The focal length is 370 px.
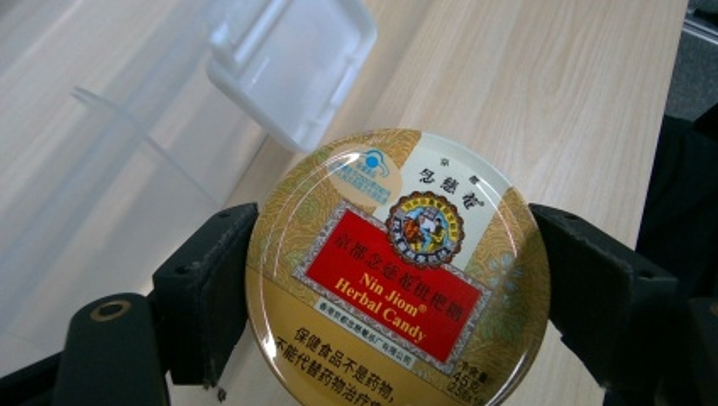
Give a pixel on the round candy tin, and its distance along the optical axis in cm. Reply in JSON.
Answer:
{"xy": [398, 271], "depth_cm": 7.9}

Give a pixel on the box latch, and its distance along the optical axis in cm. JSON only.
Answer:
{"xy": [292, 65], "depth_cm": 13.4}

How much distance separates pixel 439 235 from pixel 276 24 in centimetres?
9.3

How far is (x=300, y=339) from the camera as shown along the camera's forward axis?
0.252 feet

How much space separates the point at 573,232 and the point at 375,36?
122 millimetres

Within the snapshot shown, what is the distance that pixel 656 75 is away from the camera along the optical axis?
0.769 feet

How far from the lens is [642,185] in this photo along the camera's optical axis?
8.36 inches

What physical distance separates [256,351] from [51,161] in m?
0.146

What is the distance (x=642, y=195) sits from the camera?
0.690ft

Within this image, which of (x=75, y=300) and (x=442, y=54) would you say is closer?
(x=75, y=300)

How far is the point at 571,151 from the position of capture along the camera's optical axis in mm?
215

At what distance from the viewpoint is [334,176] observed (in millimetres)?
82

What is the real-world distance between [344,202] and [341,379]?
0.037 metres

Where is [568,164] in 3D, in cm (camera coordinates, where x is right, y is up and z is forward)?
(12.1, 2.2, 21.2)

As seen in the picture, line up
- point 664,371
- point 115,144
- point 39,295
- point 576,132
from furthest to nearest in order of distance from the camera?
1. point 576,132
2. point 115,144
3. point 39,295
4. point 664,371

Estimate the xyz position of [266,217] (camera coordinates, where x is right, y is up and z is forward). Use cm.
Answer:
(-2.0, -0.3, 8.1)

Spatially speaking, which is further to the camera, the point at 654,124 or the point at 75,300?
the point at 654,124

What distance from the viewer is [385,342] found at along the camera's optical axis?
0.076 m

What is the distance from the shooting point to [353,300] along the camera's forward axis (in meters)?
0.078
